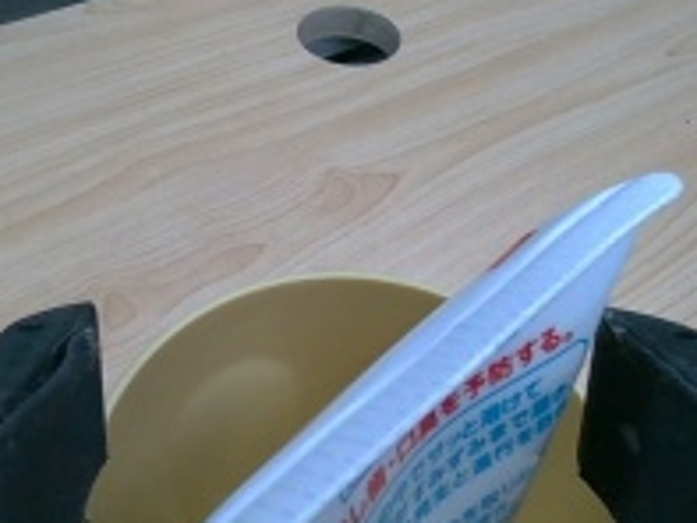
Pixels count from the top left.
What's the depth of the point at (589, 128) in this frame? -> 35.2 centimeters.
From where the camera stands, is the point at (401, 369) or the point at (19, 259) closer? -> The point at (401, 369).
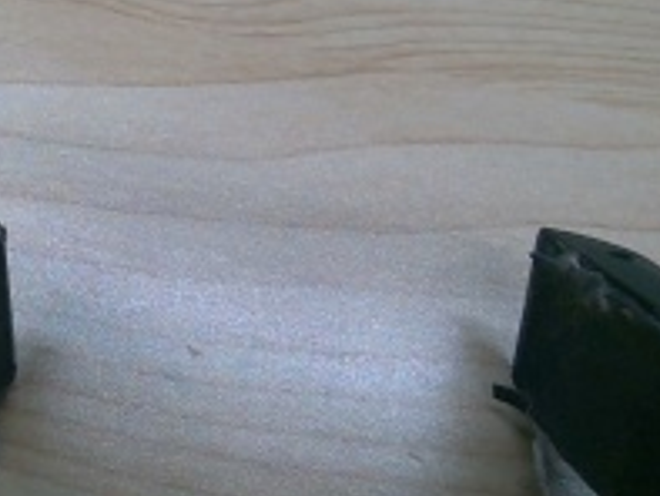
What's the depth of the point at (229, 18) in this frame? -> 13.4 centimeters.
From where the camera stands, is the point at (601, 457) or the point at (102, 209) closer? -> The point at (601, 457).
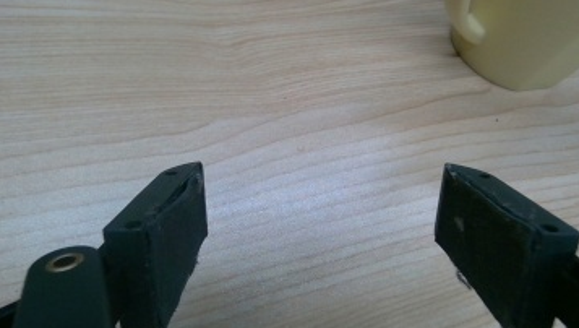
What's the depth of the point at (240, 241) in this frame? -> 13.0 centimeters.
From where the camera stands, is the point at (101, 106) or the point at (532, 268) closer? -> The point at (532, 268).
